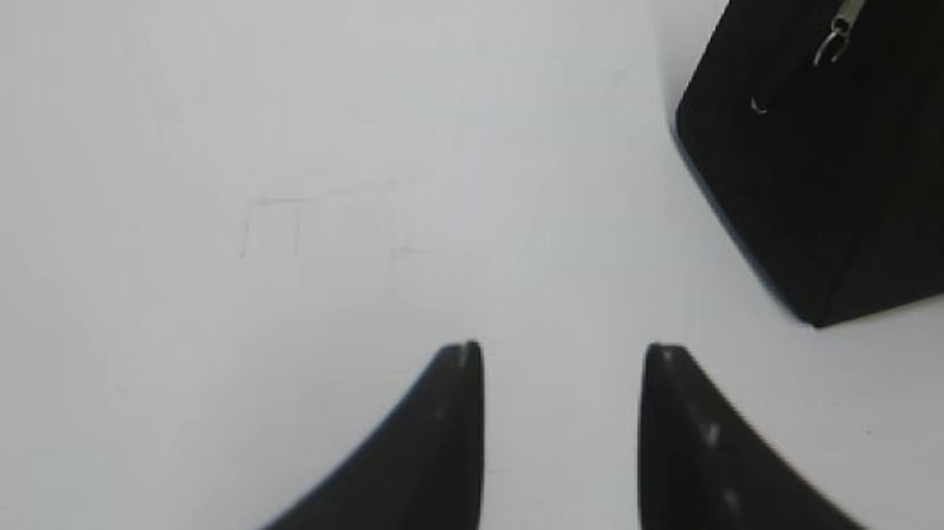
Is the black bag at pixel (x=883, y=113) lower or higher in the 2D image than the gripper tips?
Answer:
higher
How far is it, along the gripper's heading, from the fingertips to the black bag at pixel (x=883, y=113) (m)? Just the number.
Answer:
0.240
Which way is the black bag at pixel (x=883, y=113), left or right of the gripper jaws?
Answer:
right
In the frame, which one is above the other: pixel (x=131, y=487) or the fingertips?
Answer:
the fingertips
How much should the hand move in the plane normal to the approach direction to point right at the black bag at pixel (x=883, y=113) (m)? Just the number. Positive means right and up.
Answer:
0.136, -0.024
